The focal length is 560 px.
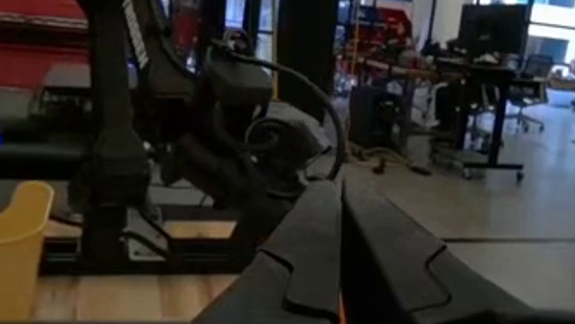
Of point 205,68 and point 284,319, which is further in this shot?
point 205,68

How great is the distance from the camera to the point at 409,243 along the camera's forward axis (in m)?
0.079

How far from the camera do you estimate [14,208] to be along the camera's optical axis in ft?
2.066

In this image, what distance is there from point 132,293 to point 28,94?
94.4 centimetres

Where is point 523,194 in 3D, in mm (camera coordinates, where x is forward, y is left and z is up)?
(4251, -1748, -235)

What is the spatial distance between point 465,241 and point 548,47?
3.292 m

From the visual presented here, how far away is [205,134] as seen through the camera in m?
0.516

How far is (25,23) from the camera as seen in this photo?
2.332 meters

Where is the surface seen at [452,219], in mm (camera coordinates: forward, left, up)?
(3585, -1028, -348)

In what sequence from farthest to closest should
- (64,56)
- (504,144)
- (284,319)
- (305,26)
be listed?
1. (504,144)
2. (305,26)
3. (64,56)
4. (284,319)

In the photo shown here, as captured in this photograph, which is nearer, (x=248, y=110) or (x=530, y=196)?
(x=248, y=110)

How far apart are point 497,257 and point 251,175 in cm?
288.4

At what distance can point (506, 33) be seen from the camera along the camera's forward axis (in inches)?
177.85

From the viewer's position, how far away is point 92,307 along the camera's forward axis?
642mm

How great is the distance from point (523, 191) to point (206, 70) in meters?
4.293

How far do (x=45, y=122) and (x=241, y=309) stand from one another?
1.119 meters

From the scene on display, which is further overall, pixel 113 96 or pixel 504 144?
pixel 504 144

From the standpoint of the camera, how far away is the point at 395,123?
5.127m

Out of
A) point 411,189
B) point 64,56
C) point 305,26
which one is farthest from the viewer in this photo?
point 411,189

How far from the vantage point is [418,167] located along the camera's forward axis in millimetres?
4580

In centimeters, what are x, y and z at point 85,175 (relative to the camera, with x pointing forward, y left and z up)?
(68.4, 24.7, -1.6)

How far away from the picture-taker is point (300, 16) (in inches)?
127.29

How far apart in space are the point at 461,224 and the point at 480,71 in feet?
5.258
